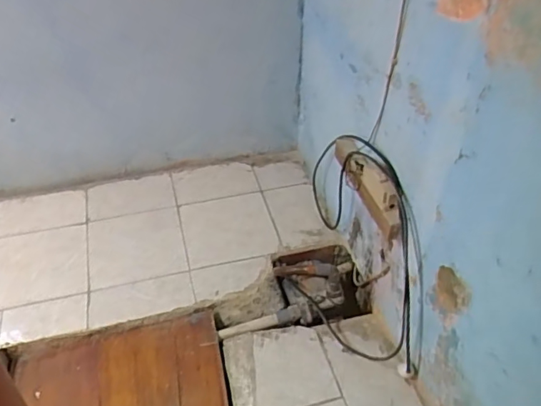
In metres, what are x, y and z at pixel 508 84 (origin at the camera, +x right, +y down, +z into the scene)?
(0.356, -0.177, 0.760)

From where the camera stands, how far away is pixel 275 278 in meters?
1.518

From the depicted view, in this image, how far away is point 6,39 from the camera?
156.3cm

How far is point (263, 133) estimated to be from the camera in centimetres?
193.1

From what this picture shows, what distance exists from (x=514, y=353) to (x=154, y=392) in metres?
0.863

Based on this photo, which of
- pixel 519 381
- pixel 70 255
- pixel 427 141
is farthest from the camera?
pixel 70 255

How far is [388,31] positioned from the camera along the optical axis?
120.9 cm

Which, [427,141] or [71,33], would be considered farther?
[71,33]

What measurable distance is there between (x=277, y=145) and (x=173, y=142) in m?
0.407

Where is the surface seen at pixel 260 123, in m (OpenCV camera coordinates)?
(-0.039, -0.302, 1.928)

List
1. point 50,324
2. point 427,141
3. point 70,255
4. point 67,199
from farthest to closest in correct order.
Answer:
point 67,199
point 70,255
point 50,324
point 427,141

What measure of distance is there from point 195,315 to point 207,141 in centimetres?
76.1

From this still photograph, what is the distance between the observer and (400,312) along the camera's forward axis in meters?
1.261

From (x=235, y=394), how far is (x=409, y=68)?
0.872 metres

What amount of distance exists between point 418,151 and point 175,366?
0.825 m

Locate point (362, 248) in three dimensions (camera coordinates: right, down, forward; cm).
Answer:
(26.6, 13.1, 147.0)

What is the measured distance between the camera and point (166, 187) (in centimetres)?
187.0

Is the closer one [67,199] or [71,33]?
[71,33]

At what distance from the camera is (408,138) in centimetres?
110.4

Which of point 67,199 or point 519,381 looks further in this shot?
point 67,199

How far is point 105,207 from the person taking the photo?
71.06 inches

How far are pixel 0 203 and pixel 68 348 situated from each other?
28.50 inches

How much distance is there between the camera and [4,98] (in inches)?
65.60
